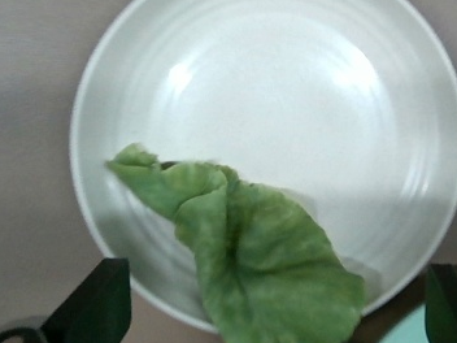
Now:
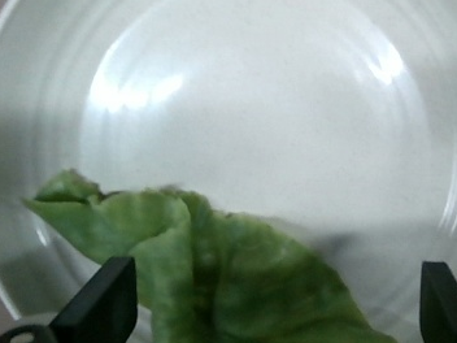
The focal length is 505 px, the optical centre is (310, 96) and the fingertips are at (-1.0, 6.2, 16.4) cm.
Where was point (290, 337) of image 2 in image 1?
[291, 270]
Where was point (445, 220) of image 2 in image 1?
[403, 197]
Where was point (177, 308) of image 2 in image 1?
[215, 245]
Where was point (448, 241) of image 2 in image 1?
[403, 212]
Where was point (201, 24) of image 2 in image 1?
[244, 46]
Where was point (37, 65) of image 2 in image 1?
[123, 67]
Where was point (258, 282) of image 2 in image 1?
[271, 232]
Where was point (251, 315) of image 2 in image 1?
[264, 254]
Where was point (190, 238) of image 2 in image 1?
[226, 198]
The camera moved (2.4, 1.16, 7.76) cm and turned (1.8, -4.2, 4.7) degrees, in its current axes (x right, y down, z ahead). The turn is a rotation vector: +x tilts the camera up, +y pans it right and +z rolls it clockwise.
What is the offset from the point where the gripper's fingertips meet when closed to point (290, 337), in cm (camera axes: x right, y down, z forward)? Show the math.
Same point in image 1: (291, 270)
Lens distortion: small
Without the rotation = (291, 270) rotated by (-1.8, 4.2, -4.7) degrees = (343, 288)
Shift in x = 343 - 290 = 53 px
Pixels from centre = 343 - 310 = 33 px
Depth = (focal length * move right - pixels from centre * move ahead) / shift = (505 * 2.4 - 33 * 7.76) / 53 = (1212 - 256.08) / 53 = 955.92 / 53 = 18.0 cm
Right of the camera = (x - centre x) * depth / focal length = (290 - 310) * 18.0 / 505 = -0.7 cm
Down from the camera = (y - centre y) * depth / focal length = (337 - 96) * 18.0 / 505 = 8.6 cm
Offset = (right, down, depth) - fingertips = (-0.7, 8.6, 18.0) - (-1.0, 6.2, 16.4) = (0.3, 2.4, 1.6) cm
Would closing now pinch that exact spot? no
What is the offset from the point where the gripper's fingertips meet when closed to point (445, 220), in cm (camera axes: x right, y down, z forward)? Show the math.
Same point in image 1: (403, 197)
Lens distortion: small
Without the rotation = (403, 197) rotated by (-1.8, 4.2, -4.7) degrees = (451, 206)
Shift in y = 206 - 220 = -14 px
Pixels from centre = 206 - 96 = 110 px
Depth = (focal length * move down - pixels from centre * move ahead) / shift = (505 * 1.16 - 110 * 7.76) / (-14) = (585.8 - 853.6) / (-14) = -267.8 / (-14) = 19.1 cm
Right of the camera = (x - centre x) * depth / focal length = (445 - 310) * 19.1 / 505 = 5.1 cm
Down from the camera = (y - centre y) * depth / focal length = (220 - 96) * 19.1 / 505 = 4.7 cm
Offset = (right, down, depth) - fingertips = (5.1, 4.7, 19.1) - (-1.0, 6.2, 16.4) = (6.1, -1.5, 2.7) cm
Would closing now pinch that exact spot? no
